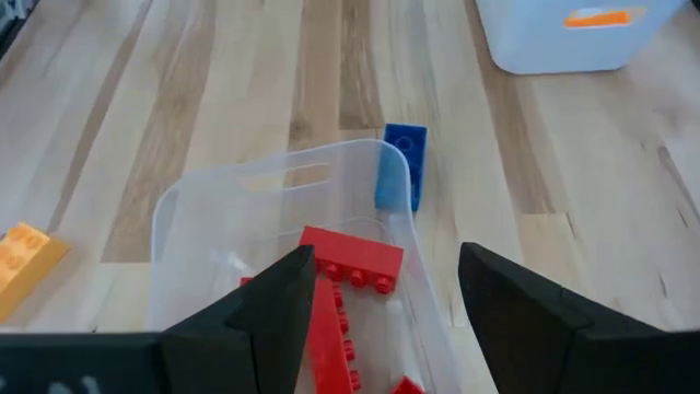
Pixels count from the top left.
When the spot at pixel 596,181 and the spot at pixel 582,84 are compared by camera distance, the farther is the spot at pixel 582,84.
The real-world distance between the spot at pixel 289,140 and the spot at pixel 368,19 is approximately 17.2 cm.
From the lens, the spot at pixel 337,294 is about 21.2 cm away.
Judging by eye, the spot at pixel 471,151 is 29.1 cm from the camera.
The picture puts the spot at pixel 368,19 at a depth of 37.5 cm.
The estimated distance from the spot at pixel 596,181 to the spot at pixel 387,289 is 19.0 cm.
